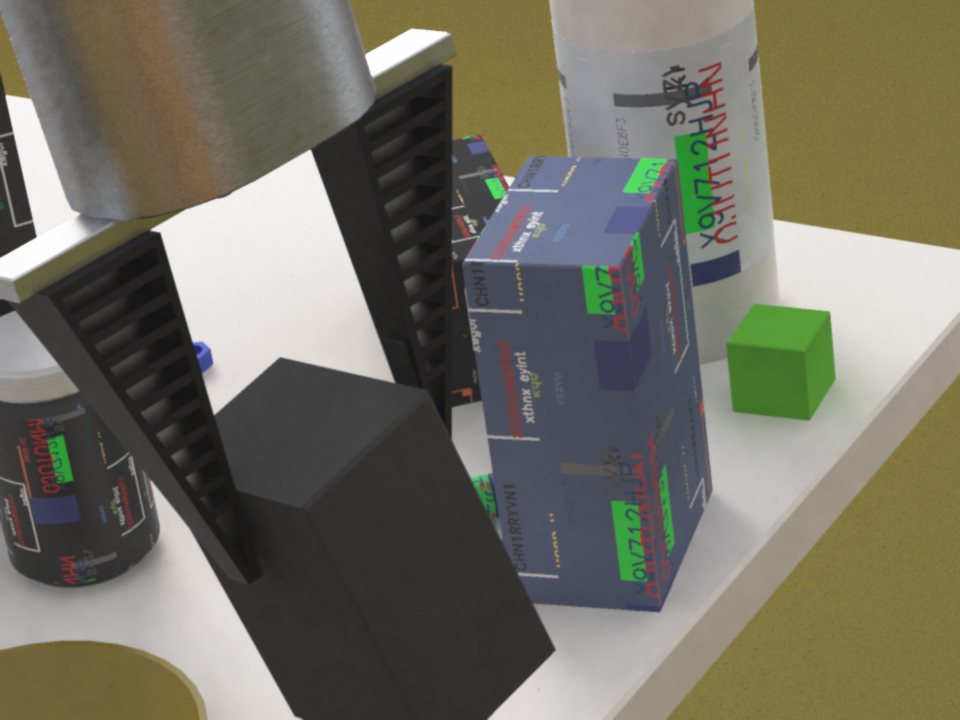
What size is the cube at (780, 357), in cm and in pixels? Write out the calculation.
Physical size ≈ 4.8 cm
Endpoints: (775, 416), (786, 307)
Apparent size = sqrt((786 - 775)^2 + (416 - 307)^2) = 110 px
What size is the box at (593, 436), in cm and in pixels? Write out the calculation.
Physical size ≈ 18.0 cm
Endpoints: (564, 157), (611, 608)
Apparent size = sqrt((611 - 564)^2 + (608 - 157)^2) = 453 px
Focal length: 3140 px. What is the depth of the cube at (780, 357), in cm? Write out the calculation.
Distance from the camera = focal length * physical size / apparent size = 3140 * 4.8 / 110 = 137.0 cm
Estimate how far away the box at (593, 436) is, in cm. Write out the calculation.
Distance from the camera = focal length * physical size / apparent size = 3140 * 18.0 / 453 = 124.8 cm
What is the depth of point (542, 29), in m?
3.34
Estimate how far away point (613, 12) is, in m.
1.32
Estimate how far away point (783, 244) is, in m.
1.49
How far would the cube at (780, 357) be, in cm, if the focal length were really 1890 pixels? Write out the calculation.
Distance from the camera = focal length * physical size / apparent size = 1890 * 4.8 / 110 = 82.5 cm
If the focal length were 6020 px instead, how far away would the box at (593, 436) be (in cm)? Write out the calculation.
Distance from the camera = focal length * physical size / apparent size = 6020 * 18.0 / 453 = 239.2 cm
